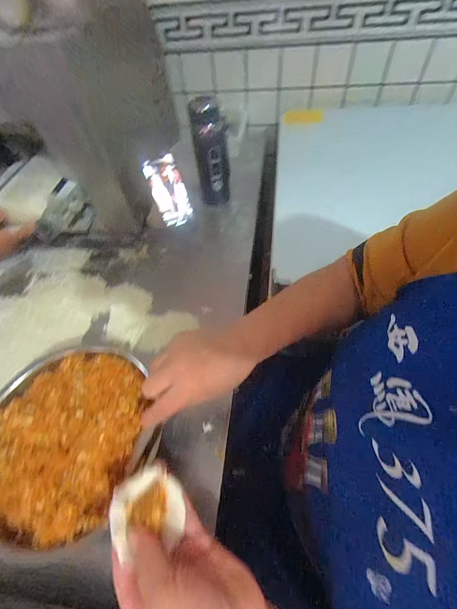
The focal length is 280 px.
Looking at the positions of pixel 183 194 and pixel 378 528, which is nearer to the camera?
pixel 378 528

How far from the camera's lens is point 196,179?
69.0 cm

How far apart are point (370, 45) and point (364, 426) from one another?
0.977 meters

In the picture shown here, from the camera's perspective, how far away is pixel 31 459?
330 millimetres

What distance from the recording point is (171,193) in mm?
608

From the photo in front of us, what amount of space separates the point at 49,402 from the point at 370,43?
3.496 ft

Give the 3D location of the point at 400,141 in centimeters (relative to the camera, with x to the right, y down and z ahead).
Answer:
(52.2, -49.5, 85.5)

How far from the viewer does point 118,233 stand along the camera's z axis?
0.669 m

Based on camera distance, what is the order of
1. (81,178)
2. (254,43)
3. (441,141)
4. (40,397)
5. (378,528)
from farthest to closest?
(441,141) → (254,43) → (81,178) → (40,397) → (378,528)

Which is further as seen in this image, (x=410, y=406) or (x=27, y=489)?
(x=27, y=489)

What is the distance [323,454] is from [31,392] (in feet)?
1.205

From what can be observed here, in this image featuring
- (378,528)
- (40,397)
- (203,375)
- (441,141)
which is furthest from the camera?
(441,141)

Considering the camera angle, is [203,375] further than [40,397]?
No

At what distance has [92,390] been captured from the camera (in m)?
0.374

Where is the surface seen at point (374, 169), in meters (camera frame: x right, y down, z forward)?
(0.502, -0.465, 0.970)

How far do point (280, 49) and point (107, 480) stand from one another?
3.338 feet

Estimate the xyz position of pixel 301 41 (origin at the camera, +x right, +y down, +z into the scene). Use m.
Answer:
(0.176, -0.629, 0.675)

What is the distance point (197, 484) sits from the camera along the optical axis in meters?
0.380

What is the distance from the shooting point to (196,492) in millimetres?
375

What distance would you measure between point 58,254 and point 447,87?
1.096m

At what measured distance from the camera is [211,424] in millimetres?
413

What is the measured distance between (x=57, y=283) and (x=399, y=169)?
109.4 centimetres

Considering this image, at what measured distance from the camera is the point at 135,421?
33.8cm
